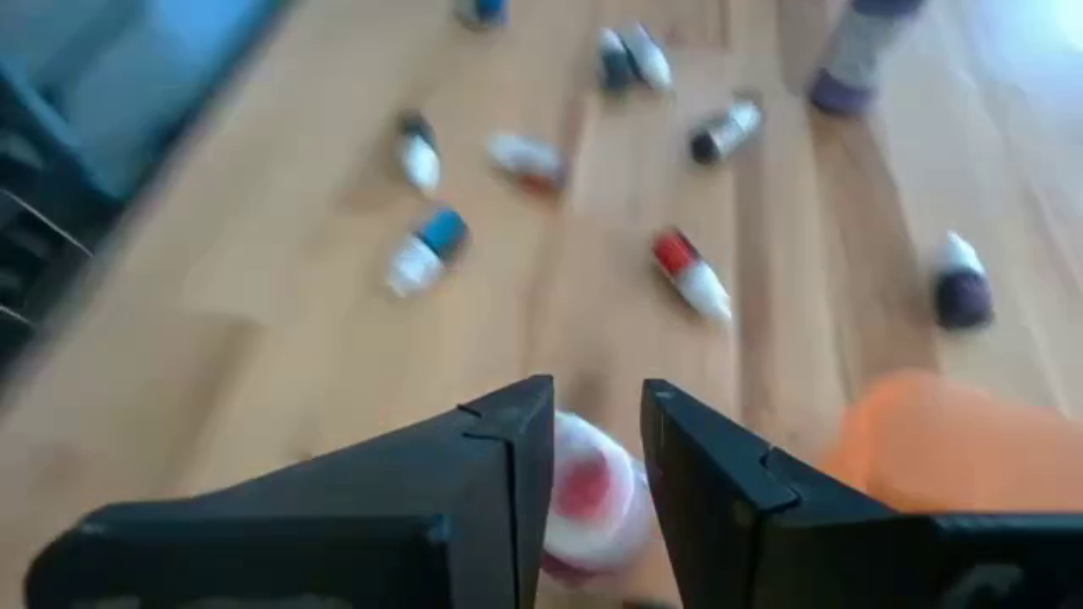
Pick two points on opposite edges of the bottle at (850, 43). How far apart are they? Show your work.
True size ≈ 2.8 cm
Edges: (834, 35), (880, 59)
Size in the image = √((880 − 834)² + (59 − 35)²) = 52 px
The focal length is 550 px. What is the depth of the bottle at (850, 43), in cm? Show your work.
Distance from the camera = focal length × true size / size in the image = 550 × 2.8 / 52 = 29.6 cm
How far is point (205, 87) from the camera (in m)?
0.349
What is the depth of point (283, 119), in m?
0.331
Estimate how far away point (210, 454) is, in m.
0.224
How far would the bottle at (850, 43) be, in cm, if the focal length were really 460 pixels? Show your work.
Distance from the camera = focal length × true size / size in the image = 460 × 2.8 / 52 = 24.8 cm
